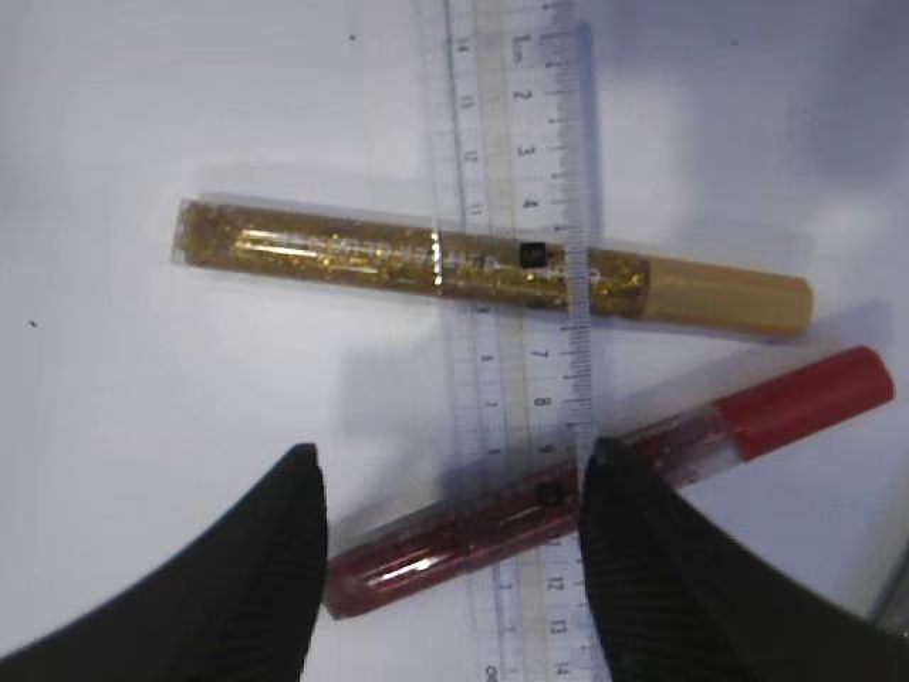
### Looking at the image, how far left or right of the fingertips is the gold glitter glue seen at [483, 264]? Measure in inches. Digits only. Positive means left.
-0.3

### How far are the fingers' ends from the red glitter glue seen at [520, 517]? Measure in inches. Digits only.
1.4

### At what distance from the camera does the gold glitter glue seen at [483, 264] appear? Measure in inches. Digits only.
5.6

